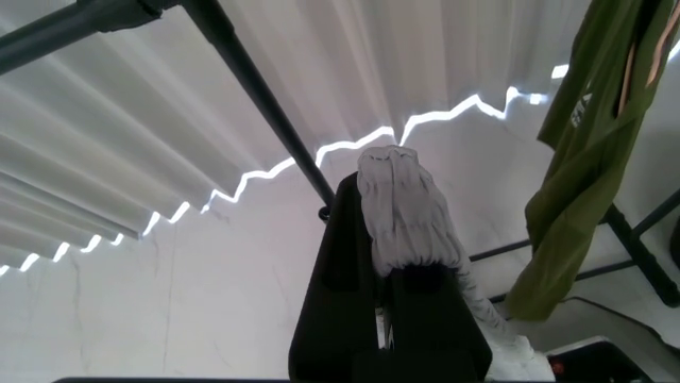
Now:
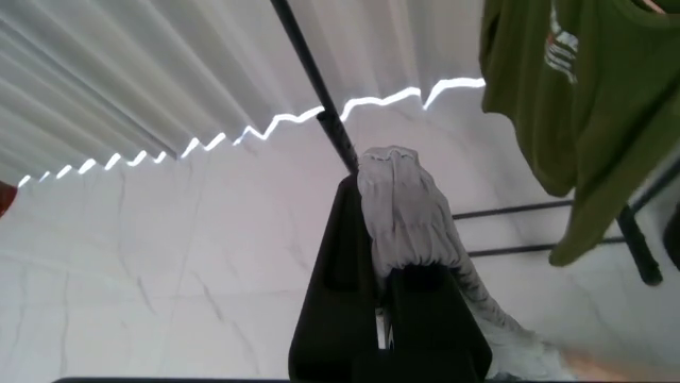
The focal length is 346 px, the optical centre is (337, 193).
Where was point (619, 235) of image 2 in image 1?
[628, 258]
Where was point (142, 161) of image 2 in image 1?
[97, 245]
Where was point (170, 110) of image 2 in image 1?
[123, 188]
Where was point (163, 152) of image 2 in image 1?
[120, 234]
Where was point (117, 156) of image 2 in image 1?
[65, 245]
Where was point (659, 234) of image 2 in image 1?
[668, 253]
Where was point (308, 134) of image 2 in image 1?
[281, 190]
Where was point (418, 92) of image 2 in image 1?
[390, 130]
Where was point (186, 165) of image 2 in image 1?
[150, 243]
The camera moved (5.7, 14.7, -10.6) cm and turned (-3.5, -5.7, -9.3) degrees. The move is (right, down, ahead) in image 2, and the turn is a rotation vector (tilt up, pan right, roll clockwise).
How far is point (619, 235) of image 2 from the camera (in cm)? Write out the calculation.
Same point in image 1: (628, 258)
Lens distortion: small
Corrected for the turn = (628, 258) rotated by (3.5, 5.7, 9.3) degrees = (673, 294)
Shift in y = 294 - 235 = 59 px
Pixels from centre = 294 - 193 = 101 px
Depth = (focal length · move down - pixels from centre · move ahead) / shift = (346 · 14.7 - 101 · (-10.6)) / 59 = (5086.2 - (-1070.6)) / 59 = 6156.8 / 59 = 104.4 cm
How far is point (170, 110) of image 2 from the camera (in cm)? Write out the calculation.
Same point in image 1: (123, 188)
Lens distortion: small
Corrected for the turn = (123, 188) rotated by (3.5, 5.7, 9.3) degrees = (172, 138)
Shift in y = 138 - 110 = 28 px
Pixels from centre = 138 - 193 = -55 px
Depth = (focal length · move down - pixels from centre · move ahead) / shift = (346 · 14.7 - (-55) · (-10.6)) / 28 = (5086.2 - 583) / 28 = 4503.2 / 28 = 160.8 cm
